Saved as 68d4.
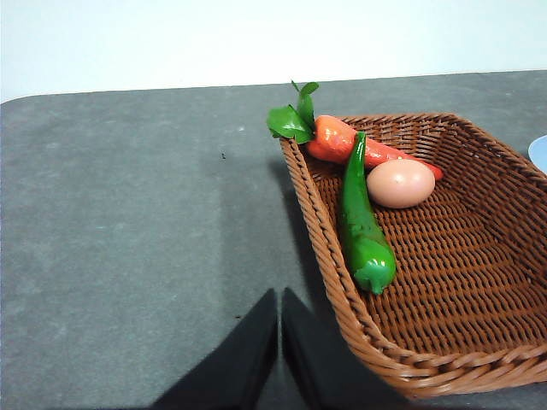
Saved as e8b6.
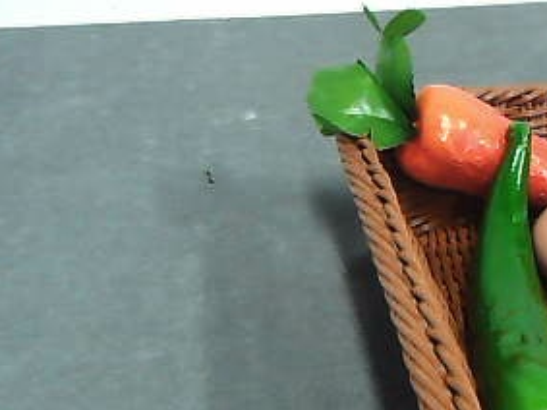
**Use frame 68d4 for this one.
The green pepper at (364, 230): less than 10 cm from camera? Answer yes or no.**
No

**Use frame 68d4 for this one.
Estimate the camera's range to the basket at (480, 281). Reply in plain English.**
Measured from the camera, the basket at (480, 281) is 28.2 cm away.

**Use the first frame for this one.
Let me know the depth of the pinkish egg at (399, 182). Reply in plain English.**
The picture puts the pinkish egg at (399, 182) at a depth of 33.6 cm.

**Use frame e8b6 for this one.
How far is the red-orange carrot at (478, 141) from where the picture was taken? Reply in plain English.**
The distance between the lens and the red-orange carrot at (478, 141) is 36.6 cm.

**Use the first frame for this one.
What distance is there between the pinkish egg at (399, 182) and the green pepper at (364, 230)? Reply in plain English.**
A string stretched from the pinkish egg at (399, 182) to the green pepper at (364, 230) would measure 8.2 cm.

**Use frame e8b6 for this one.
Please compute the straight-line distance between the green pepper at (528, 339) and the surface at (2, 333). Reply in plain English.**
The green pepper at (528, 339) and the surface at (2, 333) are 21.4 cm apart.

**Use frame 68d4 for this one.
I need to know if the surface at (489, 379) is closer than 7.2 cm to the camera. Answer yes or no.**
No

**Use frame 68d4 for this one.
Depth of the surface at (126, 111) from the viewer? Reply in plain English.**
The distance from the camera to the surface at (126, 111) is 61.7 cm.

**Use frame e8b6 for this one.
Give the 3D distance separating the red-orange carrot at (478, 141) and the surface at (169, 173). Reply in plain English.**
The surface at (169, 173) lies at a distance from the red-orange carrot at (478, 141) of about 19.3 cm.

